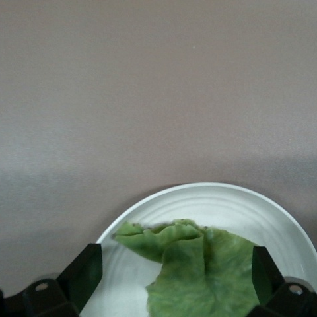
**How do I reposition the tool tip sideways and up or down so it's aimed at the green lettuce at (198,271)?
[1] 0.014 meters right, 0.029 meters up
[2] 0.014 meters right, 0.029 meters down**
[2] 0.014 meters right, 0.029 meters down

**I need to point straight at the beige plate at (211,198). How much left/right, how much up/down?
[1] 0.025 meters left, 0.028 meters up
[2] 0.025 meters right, 0.028 meters down
[3] 0.025 meters right, 0.028 meters up
[4] 0.025 meters left, 0.028 meters down**
[3] 0.025 meters right, 0.028 meters up

**Tell me the distance from the camera to the beige plate at (211,198).
[1] 0.210 meters
[2] 0.402 meters
[3] 0.110 meters**
[1] 0.210 meters

**What is the depth gap between the gripper fingertips and the green lettuce at (198,271), along the approach direction only?
[1] 0.025 meters
[2] 0.016 meters
[3] 0.037 meters**
[3] 0.037 meters

